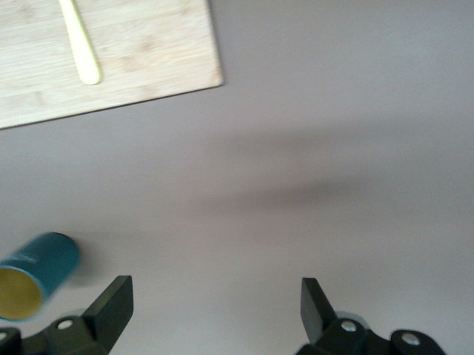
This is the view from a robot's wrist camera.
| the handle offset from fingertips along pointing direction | 0.216 meters |
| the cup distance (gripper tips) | 0.316 meters |
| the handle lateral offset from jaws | 0.181 meters to the left |
